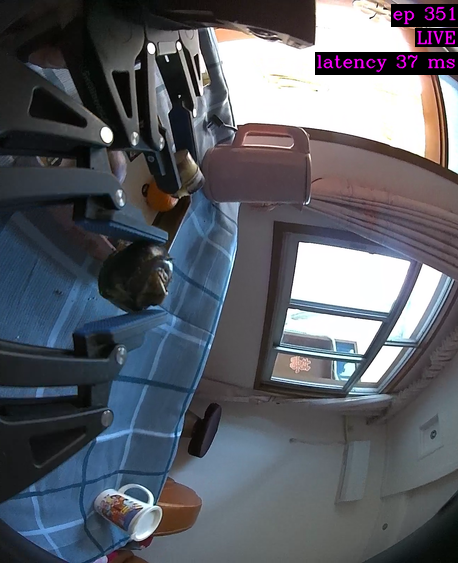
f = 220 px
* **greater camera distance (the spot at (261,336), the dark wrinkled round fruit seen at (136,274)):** The spot at (261,336)
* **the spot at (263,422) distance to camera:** 6.7 feet
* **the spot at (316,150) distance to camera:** 2.9 feet
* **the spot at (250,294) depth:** 5.0 feet
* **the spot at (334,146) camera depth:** 2.7 feet
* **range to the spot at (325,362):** 5.9 feet
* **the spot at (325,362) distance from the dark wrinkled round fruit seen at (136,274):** 7.2 feet
